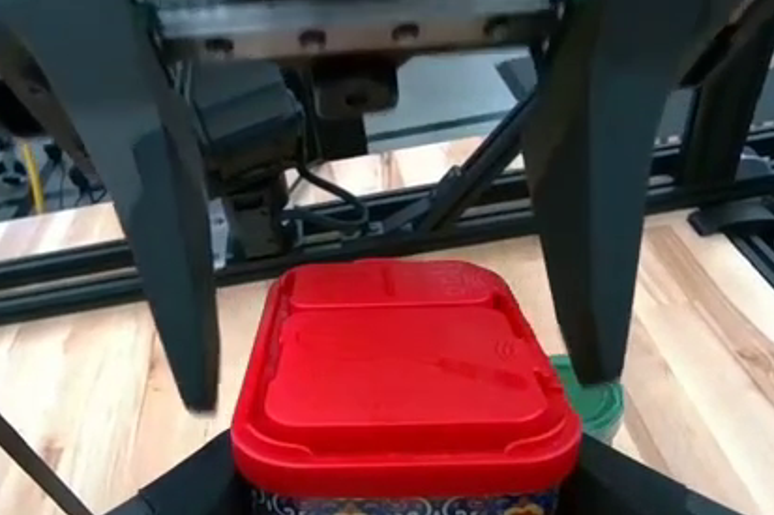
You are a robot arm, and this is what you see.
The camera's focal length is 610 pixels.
Input: What's the minimum gripper opening that fits around the lid at (x=403, y=403)? Give it in m.
Output: 0.043
